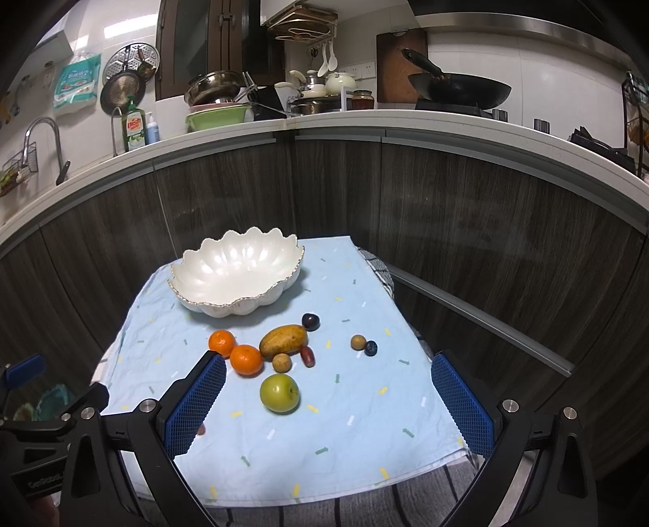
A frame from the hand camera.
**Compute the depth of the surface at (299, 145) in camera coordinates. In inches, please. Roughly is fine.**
28in.

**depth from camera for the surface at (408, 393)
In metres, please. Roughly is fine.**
0.29m.

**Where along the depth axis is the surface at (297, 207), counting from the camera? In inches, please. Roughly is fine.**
34in.

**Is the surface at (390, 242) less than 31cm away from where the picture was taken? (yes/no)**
No.

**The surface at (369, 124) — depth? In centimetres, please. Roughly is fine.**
47cm.

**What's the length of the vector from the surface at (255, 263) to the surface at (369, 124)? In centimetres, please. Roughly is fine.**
41cm.

